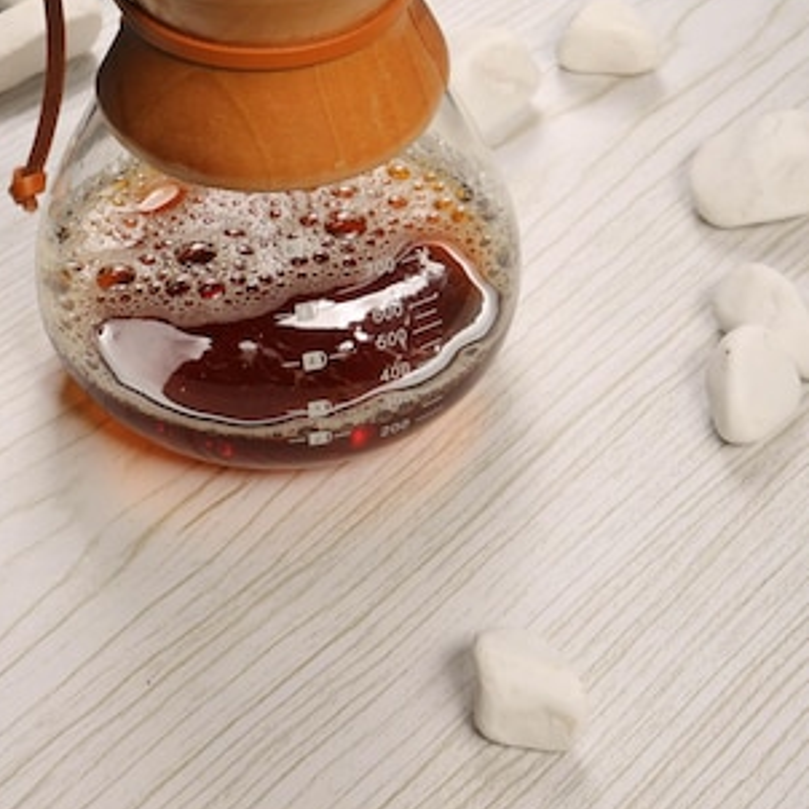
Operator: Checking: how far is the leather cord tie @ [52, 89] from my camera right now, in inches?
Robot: I'd estimate 30.1 in.
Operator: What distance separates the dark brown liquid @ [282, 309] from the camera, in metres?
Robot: About 0.737 m.
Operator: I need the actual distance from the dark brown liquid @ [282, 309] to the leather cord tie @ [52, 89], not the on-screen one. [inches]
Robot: The distance is about 3.1 in.
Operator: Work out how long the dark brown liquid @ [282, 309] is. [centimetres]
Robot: 10.5 cm end to end.
